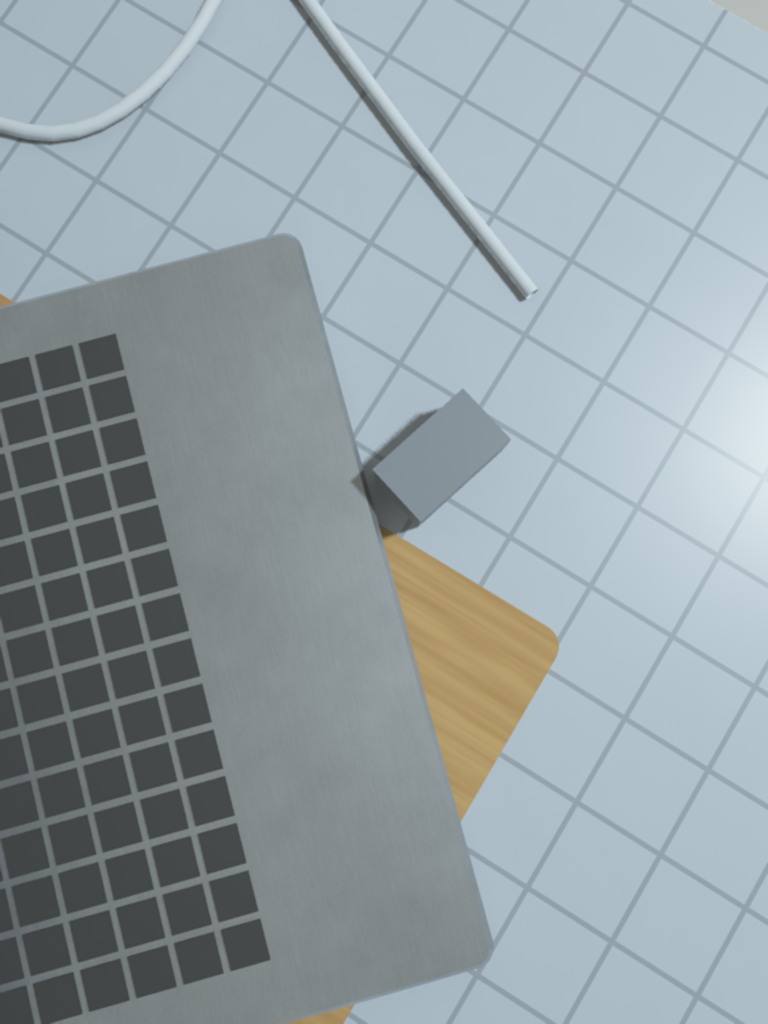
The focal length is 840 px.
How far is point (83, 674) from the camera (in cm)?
34.0
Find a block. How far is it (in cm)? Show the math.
Location: (440, 457)
Endpoints: (393, 499), (487, 414)
Apparent size = √((487 - 393)² + (499 - 414)²) = 127 px
Actual size ≈ 5.2 cm
Distance from the camera = focal length × actual size / apparent size = 840 × 5.2 / 127 = 34.4 cm
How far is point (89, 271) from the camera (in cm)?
37.3
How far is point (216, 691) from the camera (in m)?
0.341
